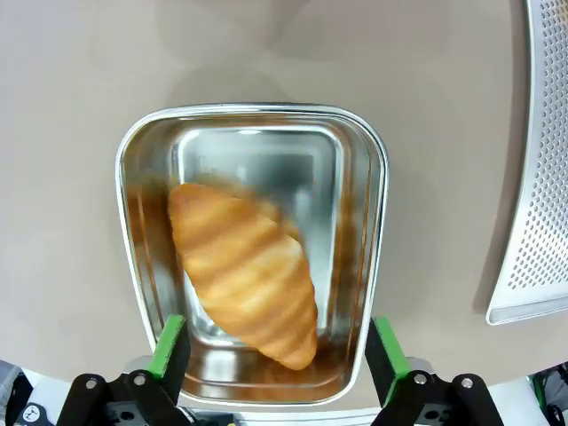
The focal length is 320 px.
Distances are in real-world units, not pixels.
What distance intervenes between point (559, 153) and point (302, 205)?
0.689 feet

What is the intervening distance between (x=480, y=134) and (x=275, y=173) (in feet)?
0.459

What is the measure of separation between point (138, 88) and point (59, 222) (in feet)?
0.412

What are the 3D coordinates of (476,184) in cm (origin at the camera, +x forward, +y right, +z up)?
(19.7, 13.3, 2.5)

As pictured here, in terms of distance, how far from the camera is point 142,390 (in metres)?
0.084

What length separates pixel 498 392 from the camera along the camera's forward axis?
400mm

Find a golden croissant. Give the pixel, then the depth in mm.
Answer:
[244,271], 176 mm

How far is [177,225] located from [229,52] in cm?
10.5

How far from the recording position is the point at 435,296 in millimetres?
233

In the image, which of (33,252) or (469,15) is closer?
(469,15)

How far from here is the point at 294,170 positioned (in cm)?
19.1

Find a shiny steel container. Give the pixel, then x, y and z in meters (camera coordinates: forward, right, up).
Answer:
(368, 223), at (0.156, 0.041, -0.002)

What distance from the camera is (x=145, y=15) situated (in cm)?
15.7

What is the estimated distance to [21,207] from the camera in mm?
206

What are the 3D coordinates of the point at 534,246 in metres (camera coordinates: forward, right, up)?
(0.215, 0.211, -0.022)

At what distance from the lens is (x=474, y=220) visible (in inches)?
8.18

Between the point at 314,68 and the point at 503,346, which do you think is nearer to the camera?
the point at 314,68

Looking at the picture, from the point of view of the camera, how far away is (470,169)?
0.193m
